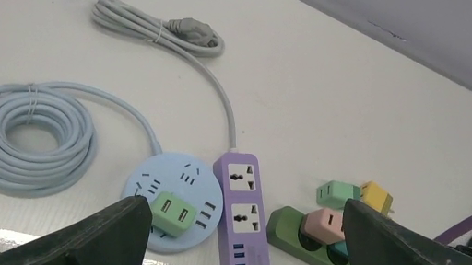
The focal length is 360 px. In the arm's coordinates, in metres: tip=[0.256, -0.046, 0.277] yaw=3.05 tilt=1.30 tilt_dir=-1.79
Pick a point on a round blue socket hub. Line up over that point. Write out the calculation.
Round blue socket hub: at (147, 189)
Going straight down, the gripper lands at: (143, 264)
Offset right in the image ≈ -0.010 m
Offset up in the image ≈ 0.073 m
Image right, in the arm's axes = (cos(yaw), sin(yaw)) = (cos(3.05), sin(3.05)) = (-0.996, 0.091)
Image up, in the arm's axes = (-sin(yaw), cos(yaw)) = (-0.091, -0.996)
Move = offset right × image right + offset up × image up = -0.010 × (-0.996, 0.091) + 0.073 × (-0.091, -0.996) = (0.003, -0.074) m
Target = tip + move = (0.256, -0.046) + (0.003, -0.074) = (0.259, -0.120) m
Length of the move = √(0.003² + (-0.074)²) = 0.074 m
Already lined up (within 0.02 m)? 0.074 ≥ 0.02, so no
